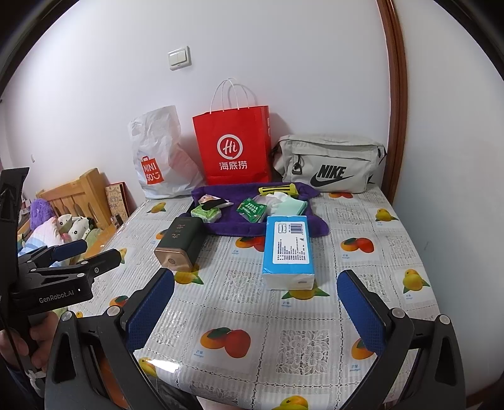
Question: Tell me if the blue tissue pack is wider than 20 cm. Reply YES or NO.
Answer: NO

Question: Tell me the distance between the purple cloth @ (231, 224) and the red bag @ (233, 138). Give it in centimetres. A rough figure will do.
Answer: 28

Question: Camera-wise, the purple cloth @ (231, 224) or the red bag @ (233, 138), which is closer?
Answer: purple cloth

